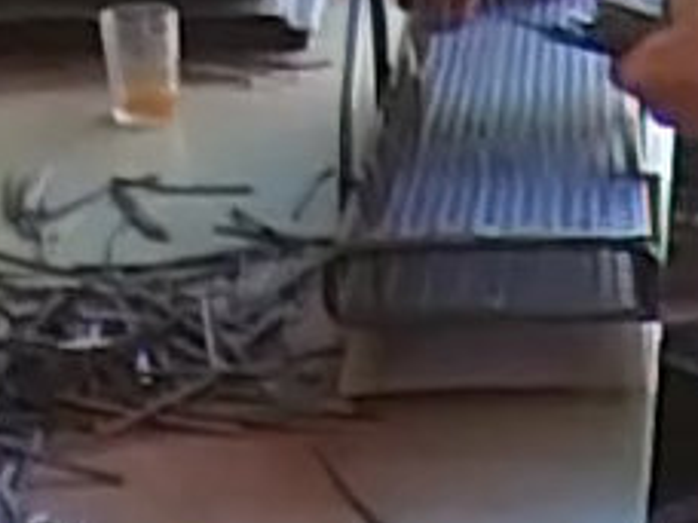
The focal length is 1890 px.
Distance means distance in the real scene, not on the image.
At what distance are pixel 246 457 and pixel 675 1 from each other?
0.34 m

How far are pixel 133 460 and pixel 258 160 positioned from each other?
0.53 m

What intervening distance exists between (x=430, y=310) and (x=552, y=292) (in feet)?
0.19

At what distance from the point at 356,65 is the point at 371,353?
34.3 centimetres

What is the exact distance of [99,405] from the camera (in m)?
0.92

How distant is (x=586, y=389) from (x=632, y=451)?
0.148 feet

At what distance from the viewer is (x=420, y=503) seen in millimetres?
826

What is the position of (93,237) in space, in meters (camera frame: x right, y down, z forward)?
(-0.161, -0.015, 1.179)

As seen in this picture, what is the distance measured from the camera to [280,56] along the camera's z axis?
1.56 metres

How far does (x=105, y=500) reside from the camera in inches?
32.98

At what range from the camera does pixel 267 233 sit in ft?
3.78

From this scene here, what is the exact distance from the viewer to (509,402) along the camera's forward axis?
2.970 feet

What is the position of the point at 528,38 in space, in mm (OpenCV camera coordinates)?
(97, -121, 1039)

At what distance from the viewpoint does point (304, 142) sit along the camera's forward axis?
144.8 centimetres

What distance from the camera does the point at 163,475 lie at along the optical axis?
33.94 inches

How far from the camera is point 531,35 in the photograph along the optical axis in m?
1.04

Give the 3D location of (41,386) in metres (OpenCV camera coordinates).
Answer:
(-0.153, 0.062, 0.927)
